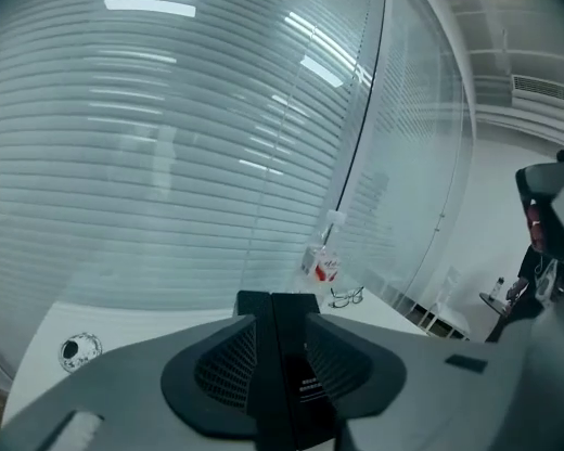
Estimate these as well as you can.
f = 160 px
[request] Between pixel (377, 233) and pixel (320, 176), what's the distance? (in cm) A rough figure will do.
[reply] 32
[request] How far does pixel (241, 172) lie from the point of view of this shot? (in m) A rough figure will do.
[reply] 0.25
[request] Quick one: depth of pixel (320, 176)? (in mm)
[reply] 328
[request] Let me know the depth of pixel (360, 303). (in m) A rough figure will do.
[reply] 0.42
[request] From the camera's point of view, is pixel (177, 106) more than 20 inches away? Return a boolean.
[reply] False
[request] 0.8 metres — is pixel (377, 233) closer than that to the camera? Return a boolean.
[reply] True
